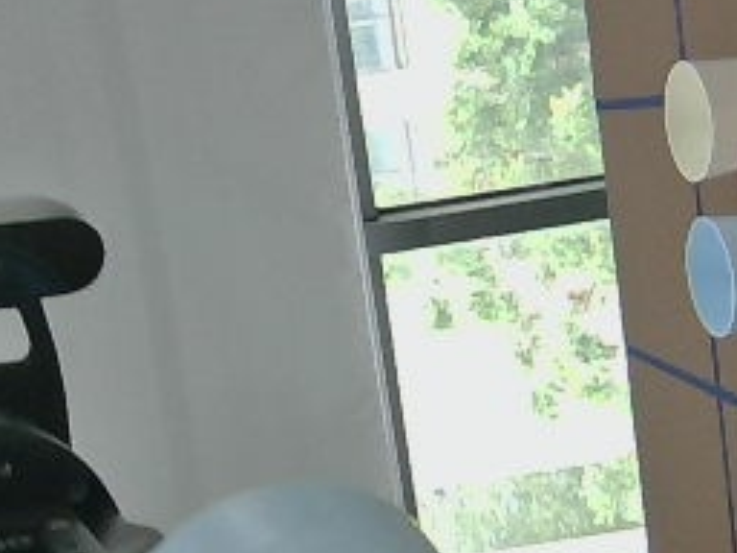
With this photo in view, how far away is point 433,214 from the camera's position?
8.342ft

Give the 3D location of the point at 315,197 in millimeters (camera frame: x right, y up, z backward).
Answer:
(-95, 139, -2345)

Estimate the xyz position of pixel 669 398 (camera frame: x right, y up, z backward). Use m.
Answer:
(0.275, -0.114, -1.262)

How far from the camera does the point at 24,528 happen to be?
312mm

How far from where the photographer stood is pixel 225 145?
7.567 ft

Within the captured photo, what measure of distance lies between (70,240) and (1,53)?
1.996m

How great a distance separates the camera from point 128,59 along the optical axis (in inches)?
88.85

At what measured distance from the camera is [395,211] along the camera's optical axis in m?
2.538

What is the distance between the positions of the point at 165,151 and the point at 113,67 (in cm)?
16.7

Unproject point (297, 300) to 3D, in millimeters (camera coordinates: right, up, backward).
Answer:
(-127, -44, -2373)

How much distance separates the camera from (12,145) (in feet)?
7.389

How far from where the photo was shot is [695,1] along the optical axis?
1.051 m

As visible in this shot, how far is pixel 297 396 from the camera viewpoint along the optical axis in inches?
94.52

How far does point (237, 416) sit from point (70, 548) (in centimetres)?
212.2

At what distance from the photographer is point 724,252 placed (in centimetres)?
85.3
